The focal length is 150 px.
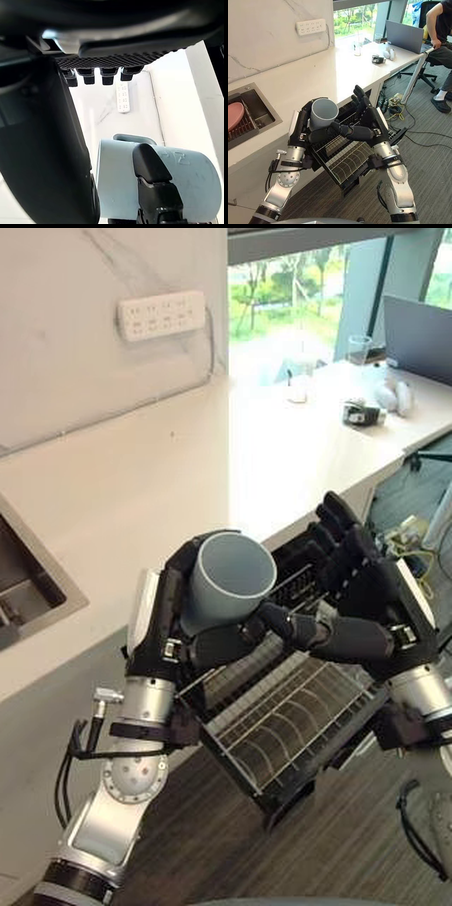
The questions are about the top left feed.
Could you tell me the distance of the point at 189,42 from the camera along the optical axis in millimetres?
64

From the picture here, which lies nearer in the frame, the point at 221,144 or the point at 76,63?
the point at 76,63

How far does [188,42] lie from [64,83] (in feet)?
0.18

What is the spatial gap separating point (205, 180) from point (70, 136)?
0.15m

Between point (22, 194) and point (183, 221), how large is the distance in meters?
0.12

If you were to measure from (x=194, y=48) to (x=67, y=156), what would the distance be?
0.38 metres

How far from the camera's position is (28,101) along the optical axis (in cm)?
4.7

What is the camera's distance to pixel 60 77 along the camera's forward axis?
6.2 centimetres

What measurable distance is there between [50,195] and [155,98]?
871 mm

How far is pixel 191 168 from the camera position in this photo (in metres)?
0.16

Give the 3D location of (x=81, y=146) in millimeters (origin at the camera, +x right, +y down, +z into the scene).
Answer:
(-14, 16, 71)

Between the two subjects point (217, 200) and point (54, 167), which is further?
point (217, 200)

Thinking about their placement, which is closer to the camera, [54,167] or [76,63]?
[54,167]

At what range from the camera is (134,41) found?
2.48 inches

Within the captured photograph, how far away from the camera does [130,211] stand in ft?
0.47

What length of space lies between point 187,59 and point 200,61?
0.03m

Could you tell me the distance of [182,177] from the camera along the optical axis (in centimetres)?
15.2

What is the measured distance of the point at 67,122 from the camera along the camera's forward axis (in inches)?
2.43

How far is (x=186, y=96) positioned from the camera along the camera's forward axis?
41.2cm

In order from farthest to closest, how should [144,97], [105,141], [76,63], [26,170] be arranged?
[144,97] > [105,141] > [76,63] > [26,170]

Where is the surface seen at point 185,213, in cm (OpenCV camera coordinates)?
(6.7, 9.3, 14.6)

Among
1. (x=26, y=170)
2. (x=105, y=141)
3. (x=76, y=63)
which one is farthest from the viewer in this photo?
(x=105, y=141)

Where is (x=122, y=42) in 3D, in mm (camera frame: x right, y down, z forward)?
(4, -28, 63)
